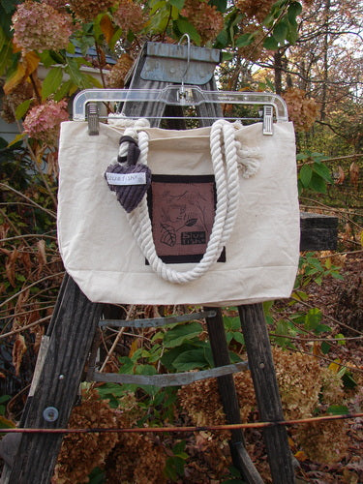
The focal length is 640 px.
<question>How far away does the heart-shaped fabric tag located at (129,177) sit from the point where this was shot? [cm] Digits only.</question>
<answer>99.1</answer>
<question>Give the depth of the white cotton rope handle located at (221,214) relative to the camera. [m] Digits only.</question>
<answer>1.049</answer>
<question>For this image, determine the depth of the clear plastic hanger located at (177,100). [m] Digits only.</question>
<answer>1.144</answer>
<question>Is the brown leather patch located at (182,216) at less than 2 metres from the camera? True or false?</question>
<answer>true</answer>
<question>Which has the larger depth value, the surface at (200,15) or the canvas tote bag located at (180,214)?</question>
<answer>surface at (200,15)</answer>
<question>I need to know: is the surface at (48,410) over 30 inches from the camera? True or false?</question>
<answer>true</answer>
